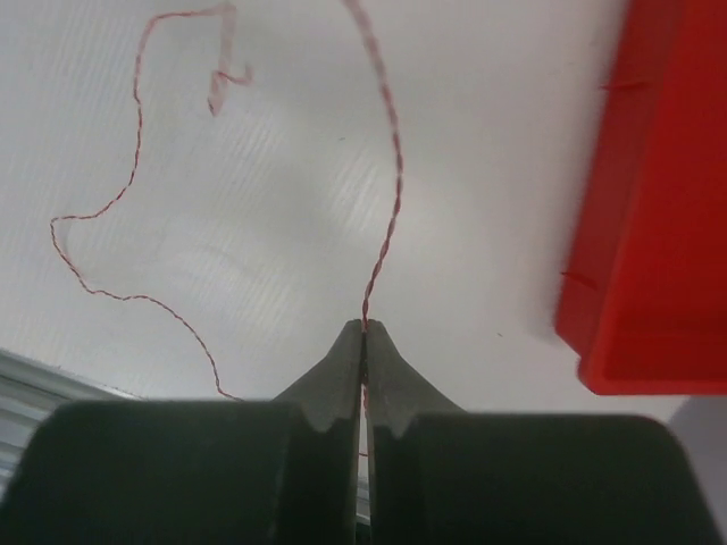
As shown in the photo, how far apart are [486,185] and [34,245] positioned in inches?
13.21

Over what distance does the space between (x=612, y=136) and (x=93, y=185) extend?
0.369 meters

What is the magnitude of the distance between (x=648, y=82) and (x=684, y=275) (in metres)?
0.198

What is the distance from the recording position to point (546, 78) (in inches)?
12.92

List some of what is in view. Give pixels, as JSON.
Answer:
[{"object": "cable", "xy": [400, 182]}]

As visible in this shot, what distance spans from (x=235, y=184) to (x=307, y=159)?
0.055 metres

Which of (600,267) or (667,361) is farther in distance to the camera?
(667,361)

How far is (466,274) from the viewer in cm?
36.6

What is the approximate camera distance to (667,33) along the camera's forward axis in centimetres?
26.6

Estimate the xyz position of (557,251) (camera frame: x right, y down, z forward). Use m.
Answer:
(0.162, -0.023, 0.372)

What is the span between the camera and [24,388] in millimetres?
345

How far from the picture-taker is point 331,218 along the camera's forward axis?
0.336m

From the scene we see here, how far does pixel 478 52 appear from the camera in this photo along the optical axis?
31.6 cm

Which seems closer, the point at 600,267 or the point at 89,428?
the point at 89,428

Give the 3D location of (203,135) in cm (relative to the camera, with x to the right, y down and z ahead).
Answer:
(-11.2, -9.9, 30.6)

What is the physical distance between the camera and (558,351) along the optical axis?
0.402 m

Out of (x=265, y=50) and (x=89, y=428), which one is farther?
(x=265, y=50)

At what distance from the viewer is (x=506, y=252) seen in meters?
0.366
